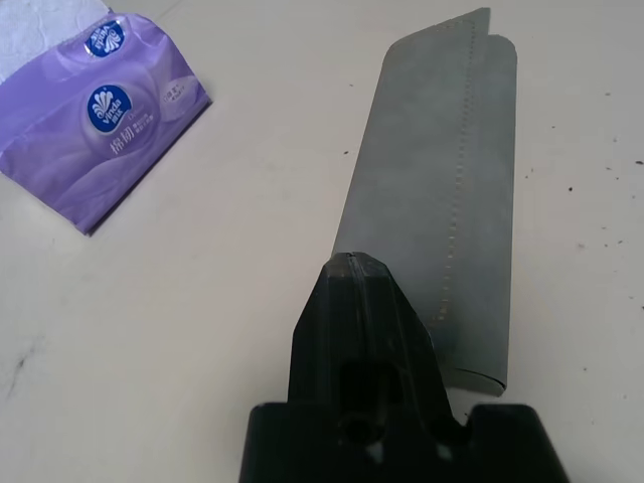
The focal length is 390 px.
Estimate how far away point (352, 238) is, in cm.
13.6
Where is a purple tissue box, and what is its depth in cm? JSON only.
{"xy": [102, 121], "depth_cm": 20.9}
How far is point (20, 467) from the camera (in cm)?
16.2
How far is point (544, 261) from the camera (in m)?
0.139
